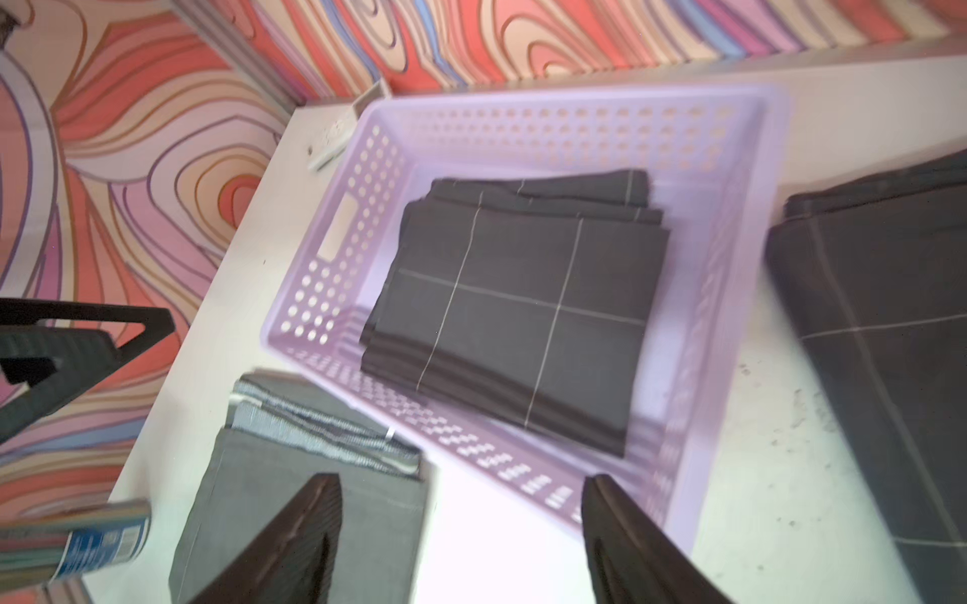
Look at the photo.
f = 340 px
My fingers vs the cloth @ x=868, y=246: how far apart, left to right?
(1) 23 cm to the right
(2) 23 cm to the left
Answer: 1
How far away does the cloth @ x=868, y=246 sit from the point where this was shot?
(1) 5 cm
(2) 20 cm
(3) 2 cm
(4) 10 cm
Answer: 2
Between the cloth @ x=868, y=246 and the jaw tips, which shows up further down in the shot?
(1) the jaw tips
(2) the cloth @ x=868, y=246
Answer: 1
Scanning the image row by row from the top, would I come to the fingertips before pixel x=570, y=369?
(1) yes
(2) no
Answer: 2
